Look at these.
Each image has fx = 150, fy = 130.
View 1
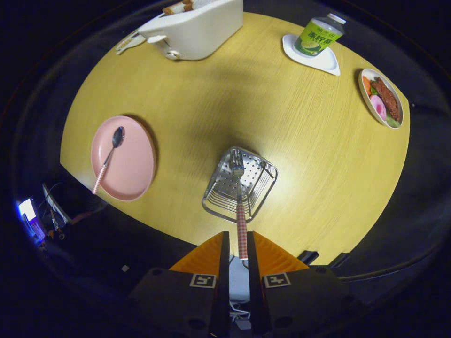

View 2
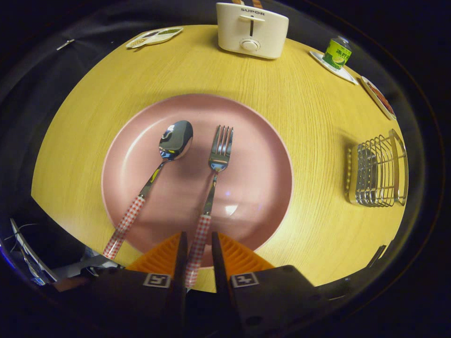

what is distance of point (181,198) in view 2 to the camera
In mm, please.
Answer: 159 millimeters
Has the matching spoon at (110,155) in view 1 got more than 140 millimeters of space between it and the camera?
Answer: yes
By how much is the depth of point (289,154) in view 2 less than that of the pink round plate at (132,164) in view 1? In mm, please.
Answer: 140 millimeters
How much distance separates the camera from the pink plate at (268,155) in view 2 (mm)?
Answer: 171 millimeters
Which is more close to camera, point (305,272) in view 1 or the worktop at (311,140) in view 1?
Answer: point (305,272) in view 1
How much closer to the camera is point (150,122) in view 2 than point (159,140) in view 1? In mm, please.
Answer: 113 millimeters
